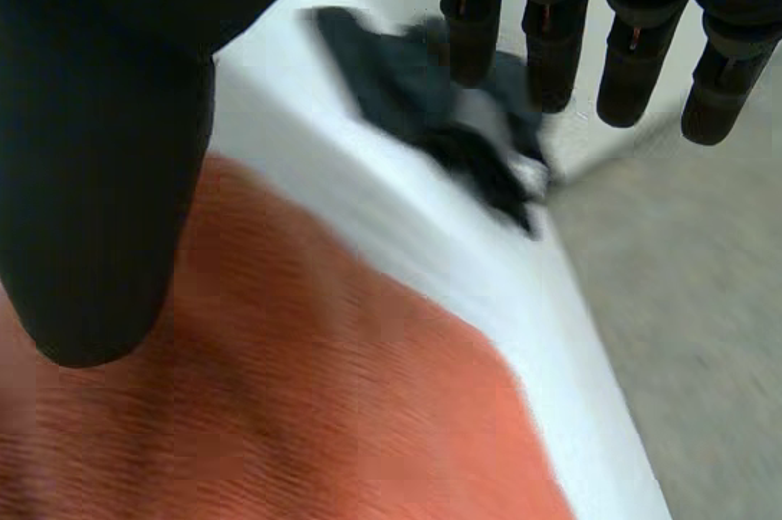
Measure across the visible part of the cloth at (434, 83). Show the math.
Real span ≈ 24.8 cm
Edge pixels: (328, 8), (547, 163)
Apparent span = √((547 − 328)² + (163 − 8)²) = 268 px
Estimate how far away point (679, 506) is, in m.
0.620
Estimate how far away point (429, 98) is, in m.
0.460
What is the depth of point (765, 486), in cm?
57.9
